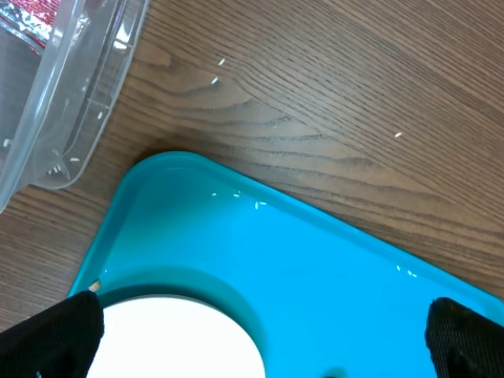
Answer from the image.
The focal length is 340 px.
Using the camera on the wrist, should the hand be nudged up or down to point right at the plate at pixel <175, 341>? Answer in a sentence.

Shift down, then it points at the plate at pixel <175, 341>.

how far to the tub at pixel <66, 125> from gripper tips in each direction
Report lengths in centimeters. Round it. Reply in plain English.

14 centimetres to the left, 1 centimetre up and 17 centimetres forward in the gripper frame.

Report the depth value at the plate at pixel <175, 341>. Report lengths in centimeters. Round it. Tell me briefly.

Maybe 29 centimetres.

left or right of the gripper, the teal tray at pixel <328, 261>? Tell me briefly.

My answer: right.

